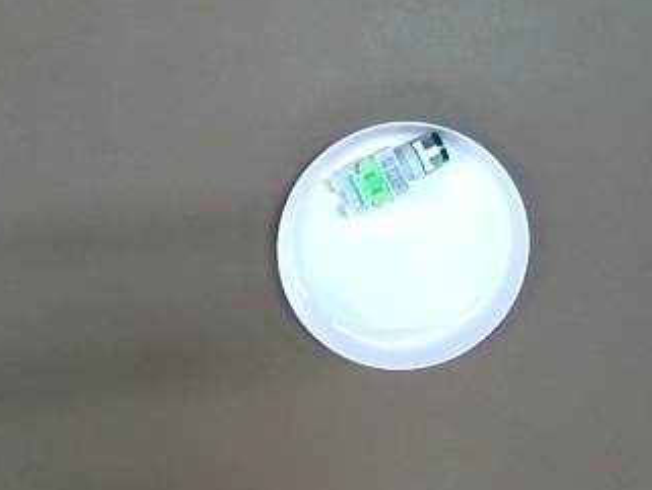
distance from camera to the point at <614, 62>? Depth: 0.583m.
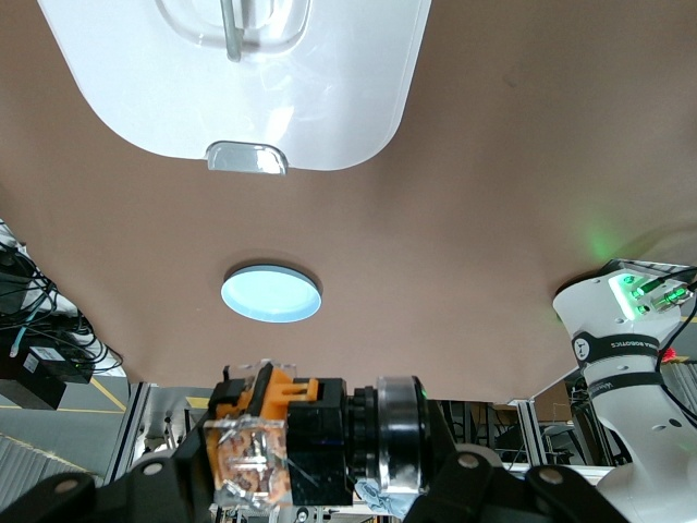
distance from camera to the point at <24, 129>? Depth: 0.503m.
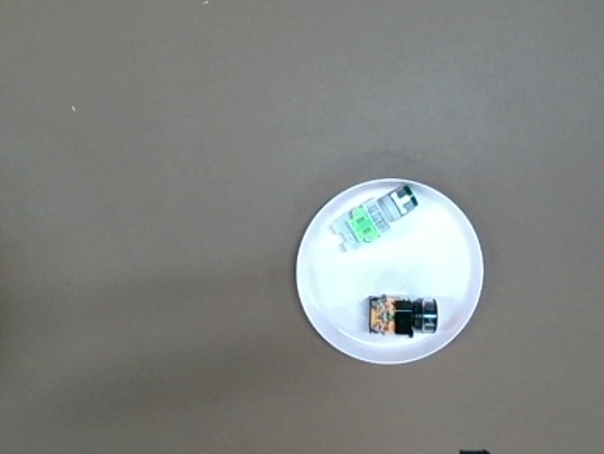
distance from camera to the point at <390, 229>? Depth: 0.607m.
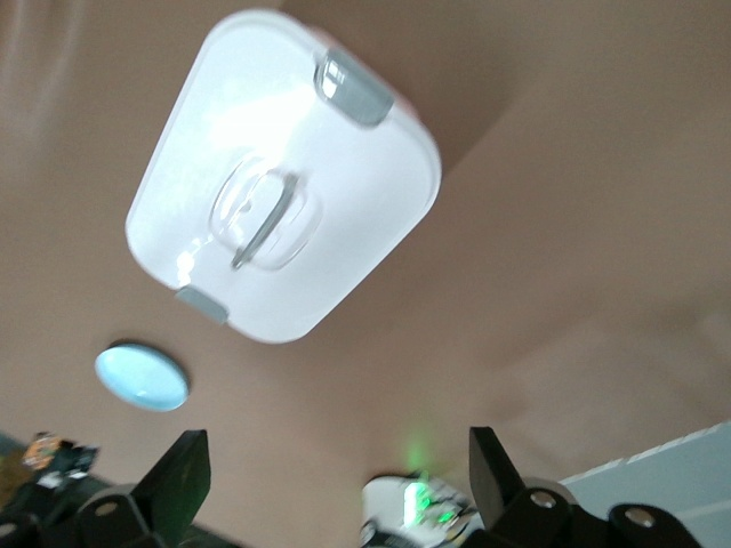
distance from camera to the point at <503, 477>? Depth: 0.115m.
